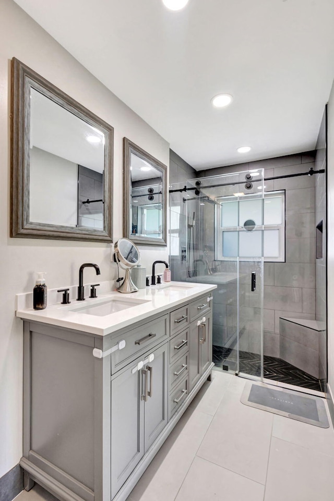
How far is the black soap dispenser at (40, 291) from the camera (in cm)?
124.9
